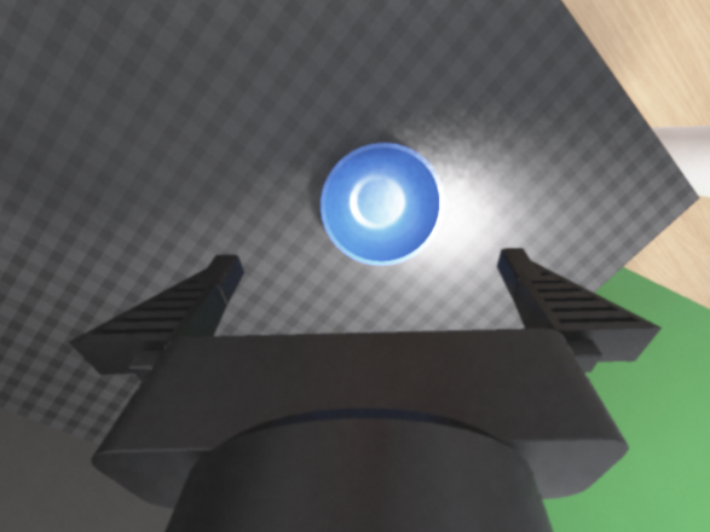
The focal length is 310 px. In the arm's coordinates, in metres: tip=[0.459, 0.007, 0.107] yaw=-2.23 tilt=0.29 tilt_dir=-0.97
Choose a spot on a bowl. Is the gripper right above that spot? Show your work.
Bowl: pixel (382, 203)
Where the gripper would land: (360, 198)
Offset right in the picture: about 0.018 m
Offset up in the picture: about -0.005 m
Picture right, in the arm's axes = (cos(yaw), sin(yaw)) = (cos(-2.23), sin(-2.23)) = (-0.612, -0.790)
Picture up, in the arm's axes = (-sin(yaw), cos(yaw)) = (0.790, -0.612)
Move = offset right * picture right + offset up * picture up = 0.018 * (-0.612, -0.790) + (-0.005) * (0.790, -0.612) = (-0.015, -0.011) m
New position = tip + move = (0.459, 0.007) + (-0.015, -0.011) = (0.444, -0.004) m
Length of the move = sqrt((-0.015)^2 + (-0.011)^2) = 0.019 m
Lined up (within 0.02 m)? 0.019 < 0.02, so yes
